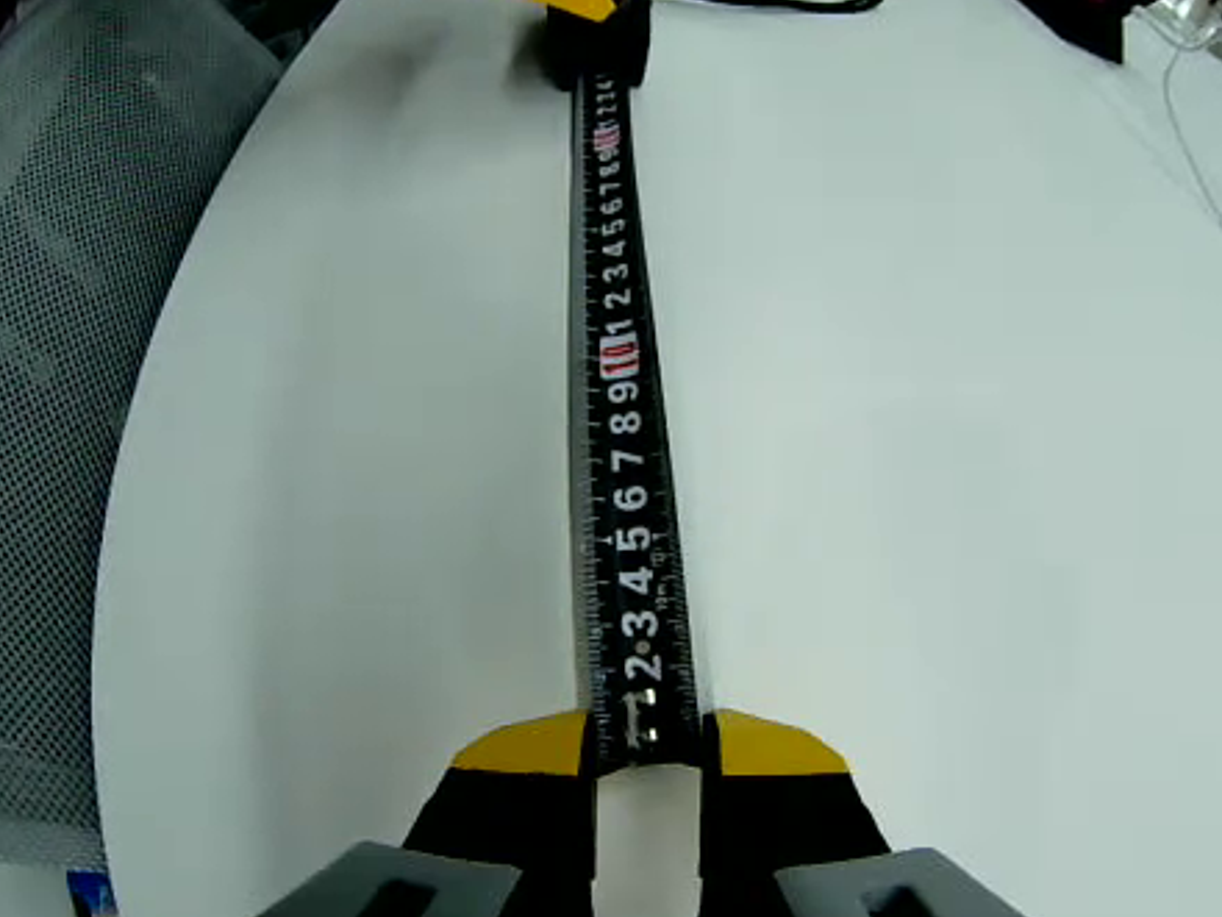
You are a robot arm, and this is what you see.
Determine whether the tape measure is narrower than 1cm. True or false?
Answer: false
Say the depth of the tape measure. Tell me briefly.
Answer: The tape measure sits 13.3cm from the camera.
